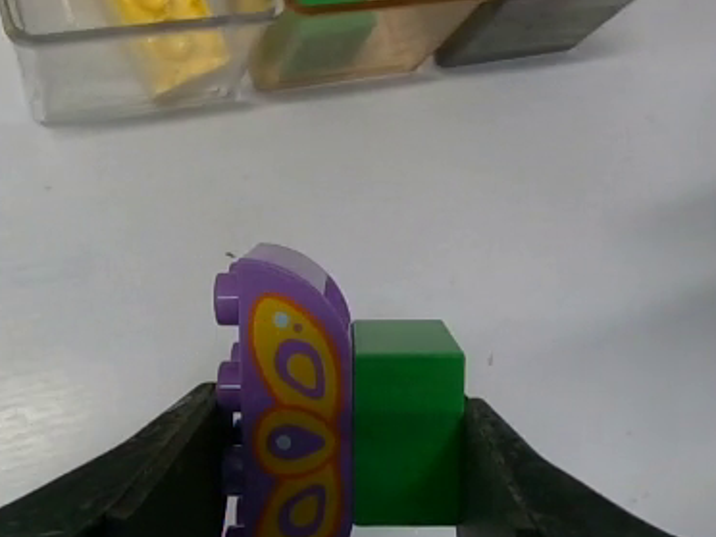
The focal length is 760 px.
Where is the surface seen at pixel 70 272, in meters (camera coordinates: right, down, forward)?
(-0.098, 0.002, 0.259)

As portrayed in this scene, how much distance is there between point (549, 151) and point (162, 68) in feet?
0.564

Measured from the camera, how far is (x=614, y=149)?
35.1 cm

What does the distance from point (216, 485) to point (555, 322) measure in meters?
0.218

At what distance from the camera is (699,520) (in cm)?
32.1

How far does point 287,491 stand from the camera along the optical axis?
0.128 metres

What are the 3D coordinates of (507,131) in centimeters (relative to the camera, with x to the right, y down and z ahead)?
(6.5, -5.9, 33.3)

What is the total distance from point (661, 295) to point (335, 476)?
0.257m

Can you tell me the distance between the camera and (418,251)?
0.305m

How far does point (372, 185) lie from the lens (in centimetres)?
30.5

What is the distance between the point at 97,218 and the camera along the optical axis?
26.6 centimetres

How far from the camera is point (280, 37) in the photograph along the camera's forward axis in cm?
25.3

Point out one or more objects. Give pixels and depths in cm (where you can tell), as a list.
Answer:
- clear bin (122, 81)
- tan bin (387, 31): 27.1 cm
- dark-grey bin (568, 25): 31.8 cm
- green brick (407, 420): 12.9 cm
- purple rounded lego (280, 445): 12.7 cm

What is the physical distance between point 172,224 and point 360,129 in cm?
8.6

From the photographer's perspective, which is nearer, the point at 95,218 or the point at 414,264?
the point at 95,218

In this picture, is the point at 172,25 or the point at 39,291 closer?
the point at 172,25

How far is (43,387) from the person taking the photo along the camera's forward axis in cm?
24.7

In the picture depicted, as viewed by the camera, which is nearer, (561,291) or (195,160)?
(195,160)
